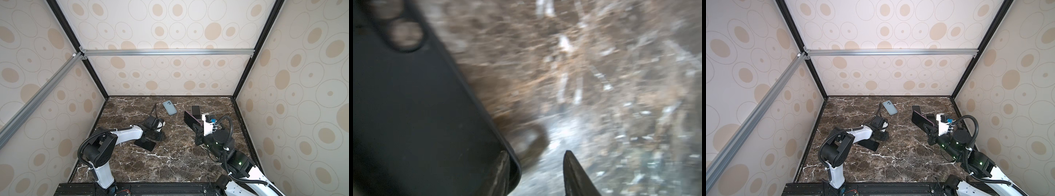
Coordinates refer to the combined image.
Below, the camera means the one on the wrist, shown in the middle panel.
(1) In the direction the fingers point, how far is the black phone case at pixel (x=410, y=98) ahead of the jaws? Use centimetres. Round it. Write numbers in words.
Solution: one centimetre
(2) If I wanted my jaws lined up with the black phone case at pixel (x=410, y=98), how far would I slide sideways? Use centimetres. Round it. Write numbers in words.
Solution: left: eight centimetres
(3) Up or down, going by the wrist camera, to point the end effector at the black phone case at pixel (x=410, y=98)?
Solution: up
